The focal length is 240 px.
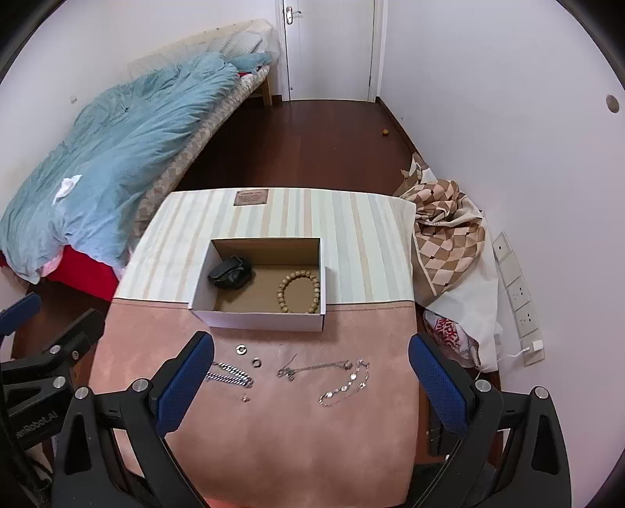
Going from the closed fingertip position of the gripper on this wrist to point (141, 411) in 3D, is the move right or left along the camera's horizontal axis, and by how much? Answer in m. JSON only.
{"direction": "left", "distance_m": 0.053}

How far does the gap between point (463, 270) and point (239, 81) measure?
149.6 centimetres

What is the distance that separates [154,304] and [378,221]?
1.496 feet

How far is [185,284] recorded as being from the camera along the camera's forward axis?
1.285 ft

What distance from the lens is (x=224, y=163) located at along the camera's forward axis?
4.517ft

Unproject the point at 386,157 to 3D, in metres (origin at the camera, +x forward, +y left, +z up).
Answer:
(1.374, -0.480, 0.689)

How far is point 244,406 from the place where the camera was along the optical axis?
0.283m

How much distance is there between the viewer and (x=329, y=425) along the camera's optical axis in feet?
0.882

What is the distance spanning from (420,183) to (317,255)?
2.185 ft

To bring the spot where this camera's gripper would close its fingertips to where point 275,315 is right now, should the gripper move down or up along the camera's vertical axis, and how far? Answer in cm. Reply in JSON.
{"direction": "down", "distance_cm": 2.5}

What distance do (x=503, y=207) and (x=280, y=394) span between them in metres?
0.845

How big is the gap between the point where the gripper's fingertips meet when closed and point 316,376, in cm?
21.3

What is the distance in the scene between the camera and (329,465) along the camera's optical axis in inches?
9.30

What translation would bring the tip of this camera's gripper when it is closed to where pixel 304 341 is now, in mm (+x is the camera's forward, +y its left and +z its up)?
(208, 11, -72)

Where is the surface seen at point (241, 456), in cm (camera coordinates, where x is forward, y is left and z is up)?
(24.1, 9.4, -25.8)

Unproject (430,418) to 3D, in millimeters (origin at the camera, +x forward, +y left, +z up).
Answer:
(593, -386, -491)

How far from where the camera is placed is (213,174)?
1.311 meters

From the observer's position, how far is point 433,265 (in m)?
0.706

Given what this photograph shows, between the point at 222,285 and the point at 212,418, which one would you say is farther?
the point at 222,285

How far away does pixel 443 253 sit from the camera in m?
0.713

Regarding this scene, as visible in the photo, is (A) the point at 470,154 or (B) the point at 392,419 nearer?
(B) the point at 392,419

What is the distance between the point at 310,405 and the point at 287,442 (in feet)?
0.205

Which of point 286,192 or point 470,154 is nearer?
point 286,192

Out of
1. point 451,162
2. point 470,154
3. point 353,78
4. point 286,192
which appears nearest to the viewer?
point 286,192

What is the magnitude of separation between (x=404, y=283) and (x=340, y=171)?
1.062 m

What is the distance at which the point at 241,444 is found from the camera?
0.252 meters

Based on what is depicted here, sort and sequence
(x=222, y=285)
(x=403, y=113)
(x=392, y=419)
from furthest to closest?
(x=403, y=113), (x=222, y=285), (x=392, y=419)
